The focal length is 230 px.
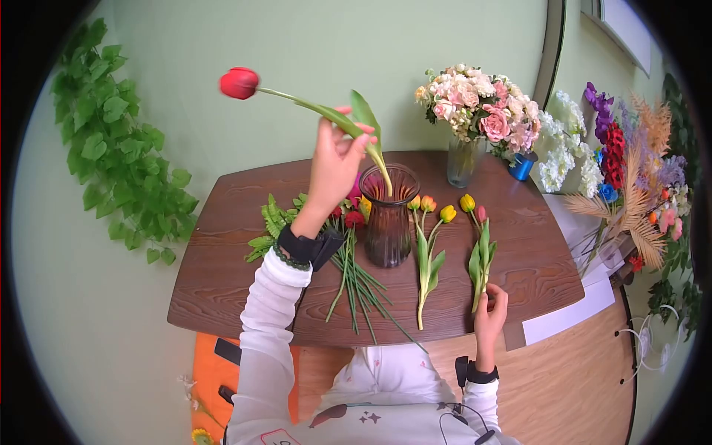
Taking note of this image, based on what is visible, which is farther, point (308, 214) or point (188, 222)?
point (188, 222)

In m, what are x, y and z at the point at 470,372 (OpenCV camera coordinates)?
(0.225, 0.286, 0.362)

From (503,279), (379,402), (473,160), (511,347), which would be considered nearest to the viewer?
(379,402)

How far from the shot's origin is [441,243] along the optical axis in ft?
1.71

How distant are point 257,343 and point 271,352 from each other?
0.02m

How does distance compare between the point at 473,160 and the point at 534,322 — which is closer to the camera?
the point at 473,160

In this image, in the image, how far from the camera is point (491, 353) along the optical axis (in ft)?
1.10

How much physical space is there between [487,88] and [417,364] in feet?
2.06

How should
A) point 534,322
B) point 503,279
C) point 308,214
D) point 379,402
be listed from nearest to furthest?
point 308,214 → point 379,402 → point 503,279 → point 534,322

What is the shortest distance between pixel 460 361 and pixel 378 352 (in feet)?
0.67

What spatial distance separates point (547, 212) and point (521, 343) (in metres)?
0.68

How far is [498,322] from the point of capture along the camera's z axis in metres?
0.34

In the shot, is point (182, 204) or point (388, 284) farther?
point (182, 204)

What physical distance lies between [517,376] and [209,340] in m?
1.54

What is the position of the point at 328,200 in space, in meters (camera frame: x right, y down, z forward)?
(-0.038, -0.039, 0.273)

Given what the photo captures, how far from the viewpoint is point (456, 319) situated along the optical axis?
1.372ft

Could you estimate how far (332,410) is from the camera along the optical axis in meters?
0.25

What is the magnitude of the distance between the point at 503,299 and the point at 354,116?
0.42 meters

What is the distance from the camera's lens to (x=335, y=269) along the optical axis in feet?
1.59

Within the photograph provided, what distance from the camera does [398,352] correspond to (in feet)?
1.64

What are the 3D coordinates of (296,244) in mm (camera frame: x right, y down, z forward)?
(-83, 14, 291)

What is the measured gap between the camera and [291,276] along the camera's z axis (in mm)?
292

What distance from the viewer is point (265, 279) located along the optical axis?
11.24 inches
